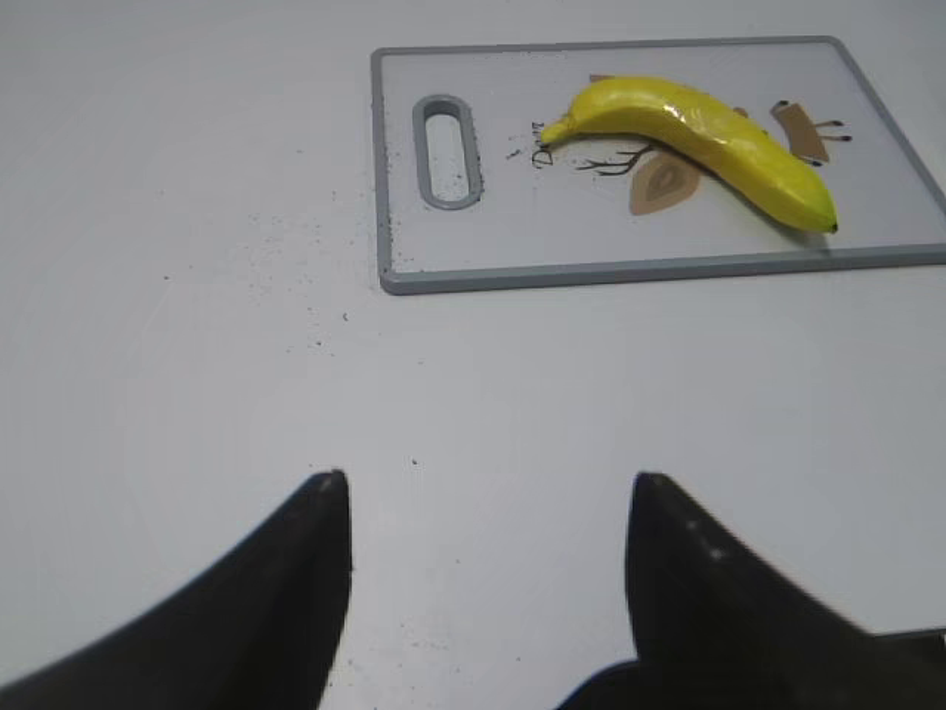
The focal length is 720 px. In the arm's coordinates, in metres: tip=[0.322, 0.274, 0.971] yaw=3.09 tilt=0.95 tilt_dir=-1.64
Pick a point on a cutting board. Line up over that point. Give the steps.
Cutting board: pixel (651, 274)
Going straight down, the gripper lands at: (467, 709)
Error right in the image ~ 0.105 m
Error up in the image ~ 0.230 m
Image right, in the arm's axes = (cos(yaw), sin(yaw)) = (cos(3.09), sin(3.09)) = (-0.999, 0.052)
Image up, in the arm's axes = (-sin(yaw), cos(yaw)) = (-0.052, -0.999)
Move = error right * image right + error up * image up = 0.105 * (-0.999, 0.052) + 0.230 * (-0.052, -0.999) = (-0.117, -0.224) m
Goal = tip + move = (0.322, 0.274) + (-0.117, -0.224) = (0.205, 0.050) m
Length of the move = sqrt((-0.117)**2 + (-0.224)**2) = 0.253 m
Lined up already (within 0.02 m)? 0.253 >= 0.02, so no
